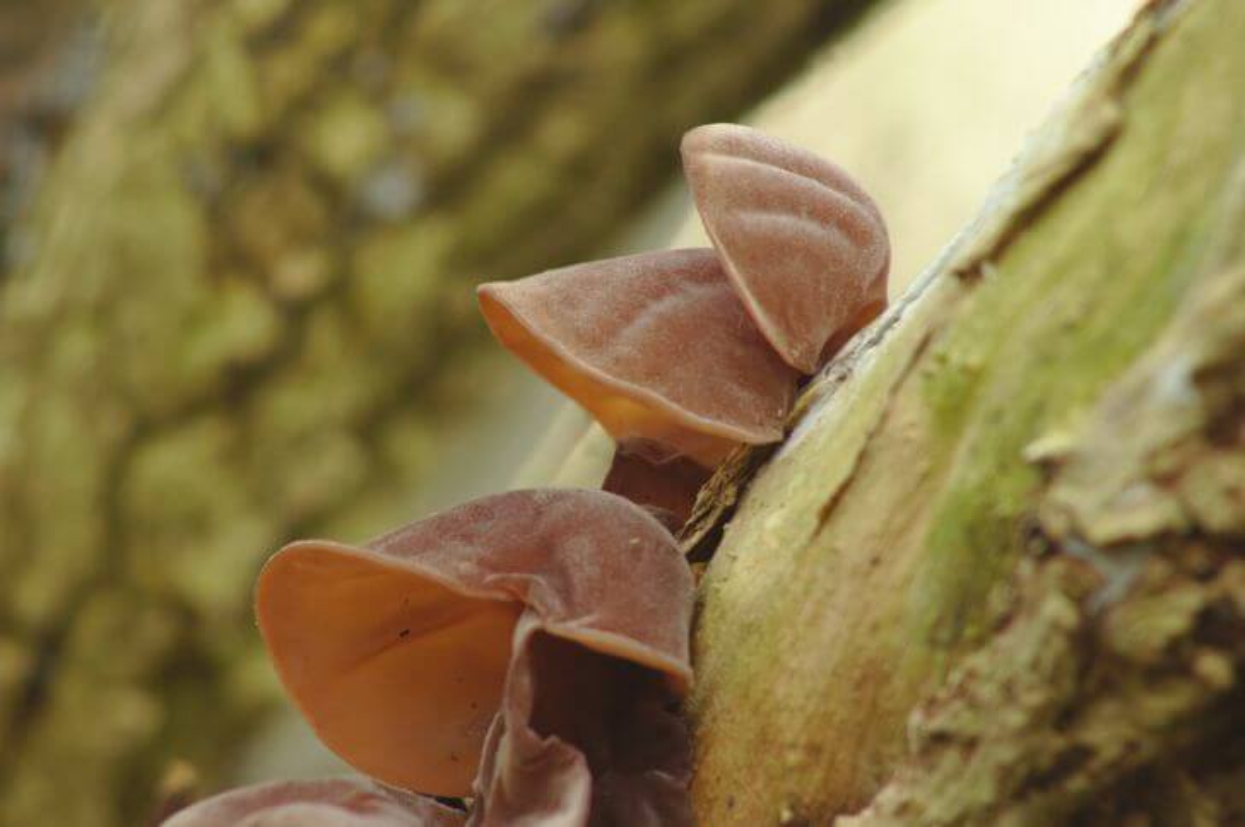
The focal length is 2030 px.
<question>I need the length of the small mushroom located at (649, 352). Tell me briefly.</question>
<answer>Roughly 2.9cm.</answer>
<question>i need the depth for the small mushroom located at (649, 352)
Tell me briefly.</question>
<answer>Roughly 17.9cm.</answer>
